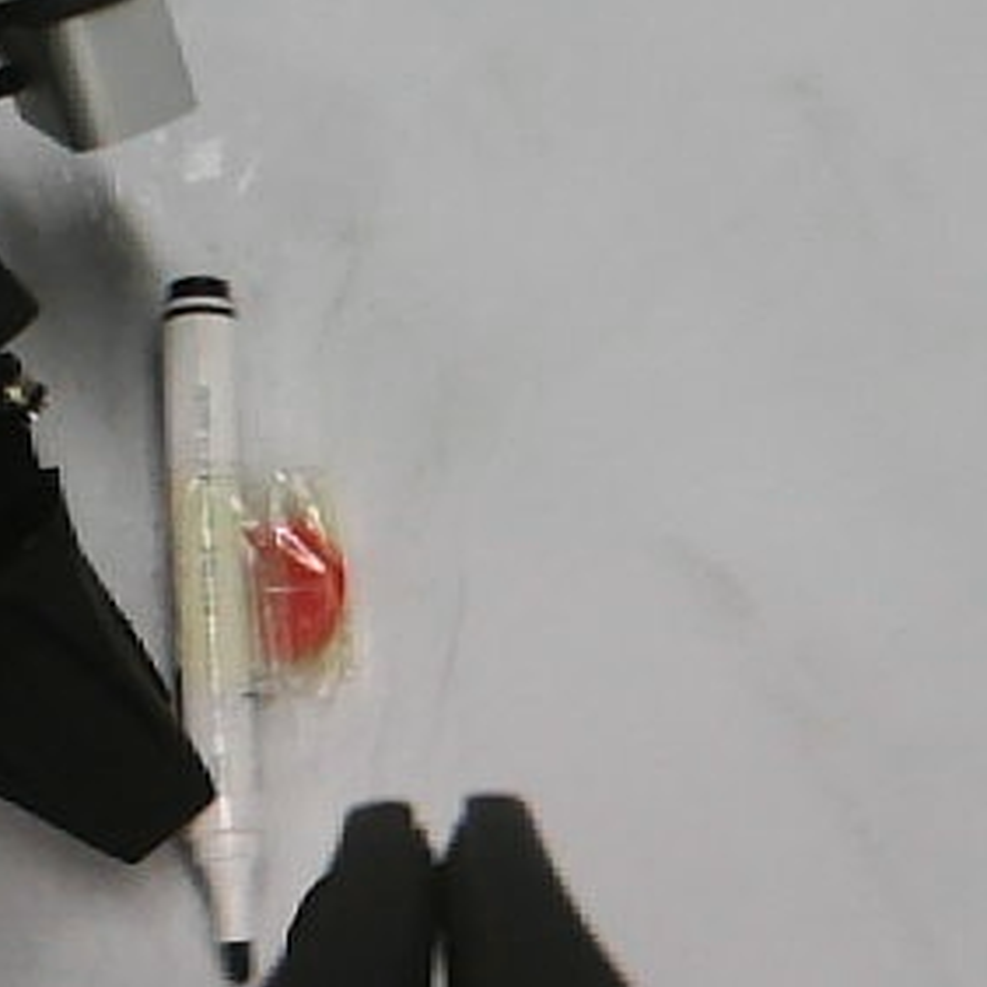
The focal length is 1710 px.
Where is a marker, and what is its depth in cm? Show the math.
Pixel: (201, 316)
Edge pixels: (192, 277), (233, 976)
Size in pixels = sqrt((233 - 192)^2 + (976 - 277)^2) = 700 px
Actual size ≈ 14.5 cm
Distance from the camera = focal length * actual size / size in pixels = 1710 * 14.5 / 700 = 35.4 cm
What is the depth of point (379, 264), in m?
0.364
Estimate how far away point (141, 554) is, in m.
0.363
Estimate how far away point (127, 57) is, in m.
0.294
